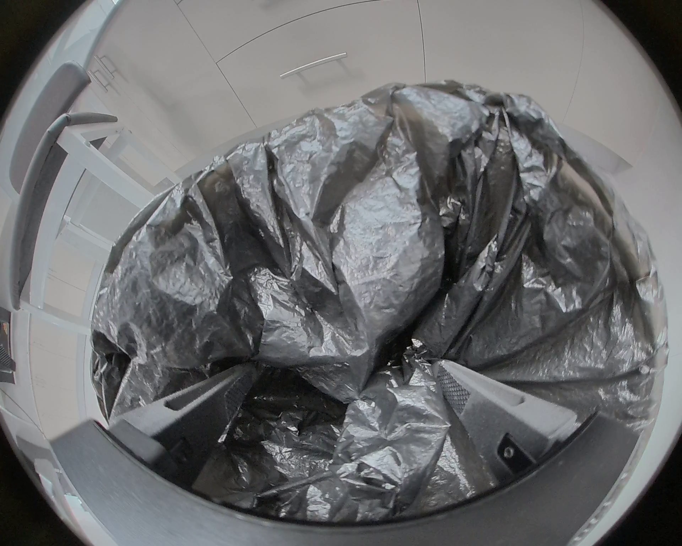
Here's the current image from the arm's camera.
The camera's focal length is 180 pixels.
- depth of pixel <276, 108>: 36.6 cm
- depth at pixel <210, 127>: 40.4 cm
- distance camera to pixel <254, 111>: 36.9 cm
